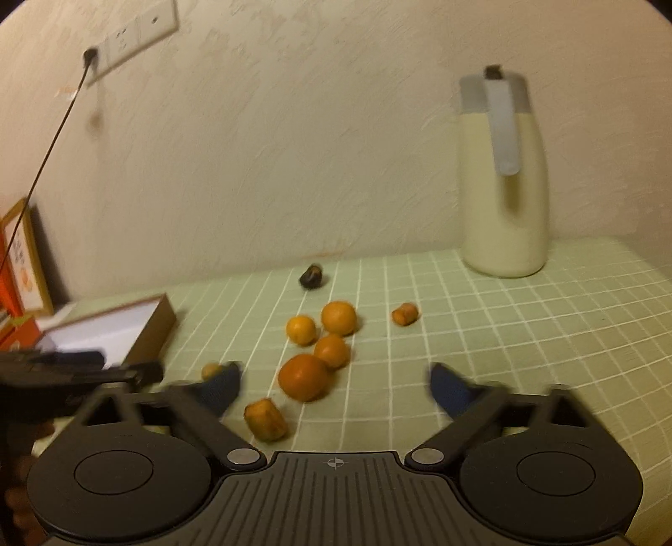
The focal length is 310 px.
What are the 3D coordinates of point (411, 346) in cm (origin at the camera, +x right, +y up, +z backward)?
(7.4, -5.6, -30.7)

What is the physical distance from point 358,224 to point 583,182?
42.8cm

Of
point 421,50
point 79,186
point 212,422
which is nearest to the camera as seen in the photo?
point 212,422

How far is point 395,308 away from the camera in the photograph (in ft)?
1.115

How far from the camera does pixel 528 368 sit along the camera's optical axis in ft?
0.793

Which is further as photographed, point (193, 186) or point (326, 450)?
point (193, 186)

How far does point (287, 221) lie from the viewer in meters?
0.522

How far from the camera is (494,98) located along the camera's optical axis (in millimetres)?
257

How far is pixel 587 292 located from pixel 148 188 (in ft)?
2.442

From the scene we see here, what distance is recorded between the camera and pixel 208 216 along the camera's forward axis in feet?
1.738

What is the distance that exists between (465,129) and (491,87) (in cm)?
7.8

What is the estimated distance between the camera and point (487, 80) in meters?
0.270

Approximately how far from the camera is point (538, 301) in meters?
0.324

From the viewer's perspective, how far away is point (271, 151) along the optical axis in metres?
0.468

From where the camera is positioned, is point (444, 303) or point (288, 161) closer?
point (444, 303)

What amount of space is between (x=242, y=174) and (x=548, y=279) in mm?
498

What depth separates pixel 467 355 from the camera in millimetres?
278

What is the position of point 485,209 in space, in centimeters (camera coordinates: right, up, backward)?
(18.5, 10.0, -35.4)

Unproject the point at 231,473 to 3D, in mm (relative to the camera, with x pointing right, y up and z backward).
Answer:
(-21, -37, -53)

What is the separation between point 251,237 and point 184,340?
23.0 centimetres

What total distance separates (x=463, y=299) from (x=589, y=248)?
298 mm

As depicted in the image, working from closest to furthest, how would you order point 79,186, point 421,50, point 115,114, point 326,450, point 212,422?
point 212,422, point 326,450, point 421,50, point 115,114, point 79,186

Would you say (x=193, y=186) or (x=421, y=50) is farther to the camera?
(x=193, y=186)
